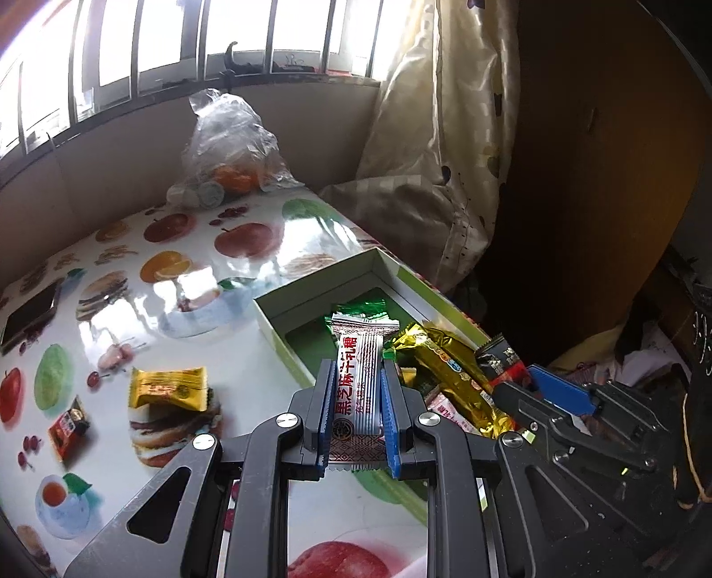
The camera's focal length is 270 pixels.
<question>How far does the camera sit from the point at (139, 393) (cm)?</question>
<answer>From the look of it, the point at (139, 393) is 16.3 cm from the camera.</answer>
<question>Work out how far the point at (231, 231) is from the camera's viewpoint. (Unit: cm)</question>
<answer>The camera sees the point at (231, 231) at a depth of 35.7 cm.</answer>
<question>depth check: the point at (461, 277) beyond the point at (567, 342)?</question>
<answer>No.</answer>
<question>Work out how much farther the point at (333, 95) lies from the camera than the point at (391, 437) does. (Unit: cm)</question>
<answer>Subtracting the depth of the point at (391, 437) from that of the point at (333, 95) gives 44.2 cm.</answer>
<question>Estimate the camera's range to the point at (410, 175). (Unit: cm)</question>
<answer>The point at (410, 175) has a depth from the camera of 58.2 cm.</answer>
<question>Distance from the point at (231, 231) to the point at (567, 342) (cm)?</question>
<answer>The real-world distance between the point at (567, 342) and the point at (231, 231) is approximately 97.7 cm.</answer>
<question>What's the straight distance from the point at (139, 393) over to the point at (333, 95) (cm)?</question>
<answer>The 3D distance between the point at (139, 393) and the point at (333, 95) comes to 67.5 cm.</answer>
